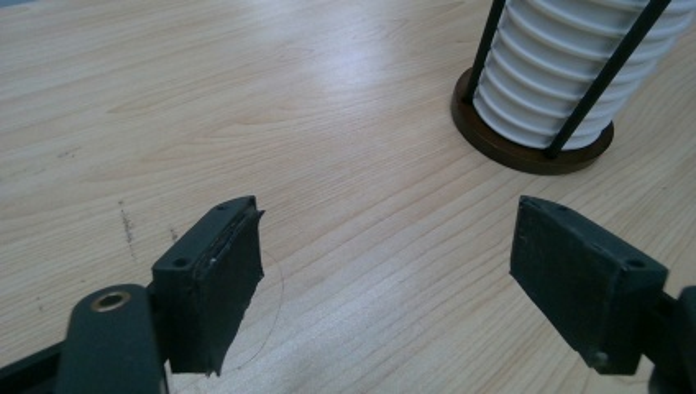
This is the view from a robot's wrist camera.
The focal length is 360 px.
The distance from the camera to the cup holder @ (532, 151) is 22 centimeters.
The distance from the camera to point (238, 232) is 8 centimeters.
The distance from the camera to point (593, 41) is 16 centimeters.
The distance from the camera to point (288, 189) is 21 centimeters.
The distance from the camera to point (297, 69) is 27 centimeters.
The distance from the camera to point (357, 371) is 15 centimeters.
